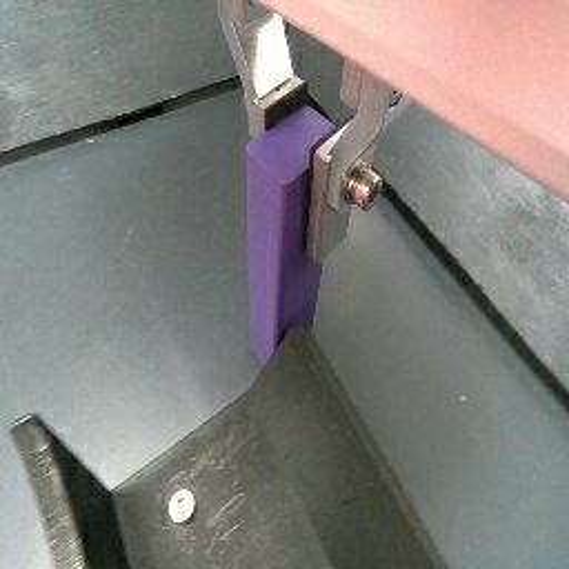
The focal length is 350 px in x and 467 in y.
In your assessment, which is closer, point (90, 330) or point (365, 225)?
point (90, 330)

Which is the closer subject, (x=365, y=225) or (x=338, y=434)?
(x=338, y=434)

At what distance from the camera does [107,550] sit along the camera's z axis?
0.391ft

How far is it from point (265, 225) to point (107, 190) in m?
0.168

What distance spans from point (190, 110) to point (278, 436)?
0.748 ft

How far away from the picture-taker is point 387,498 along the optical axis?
0.435 feet

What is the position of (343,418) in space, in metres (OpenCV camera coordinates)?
(0.027, 0.041, 0.146)

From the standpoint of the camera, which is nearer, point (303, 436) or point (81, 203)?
point (303, 436)

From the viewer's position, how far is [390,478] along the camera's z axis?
13.4cm

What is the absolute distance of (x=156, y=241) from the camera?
0.229 metres

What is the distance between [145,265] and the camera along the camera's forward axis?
0.718 feet

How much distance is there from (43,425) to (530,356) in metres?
0.244

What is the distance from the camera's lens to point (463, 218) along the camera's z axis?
22.4 cm

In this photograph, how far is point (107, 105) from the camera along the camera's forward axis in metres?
0.273

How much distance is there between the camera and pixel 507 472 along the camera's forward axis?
6.88 inches

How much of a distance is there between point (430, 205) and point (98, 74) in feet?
0.846

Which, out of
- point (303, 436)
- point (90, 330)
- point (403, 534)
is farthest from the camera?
point (90, 330)

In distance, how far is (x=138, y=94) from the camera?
282 millimetres

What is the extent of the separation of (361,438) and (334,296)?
0.088m

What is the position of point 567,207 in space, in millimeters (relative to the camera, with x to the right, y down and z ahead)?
(164, -34, 195)

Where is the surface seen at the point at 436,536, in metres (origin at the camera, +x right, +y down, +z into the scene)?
(0.073, 0.086, 0.159)

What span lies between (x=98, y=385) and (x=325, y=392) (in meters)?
0.118

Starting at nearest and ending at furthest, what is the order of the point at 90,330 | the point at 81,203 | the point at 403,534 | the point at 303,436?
the point at 403,534, the point at 303,436, the point at 90,330, the point at 81,203
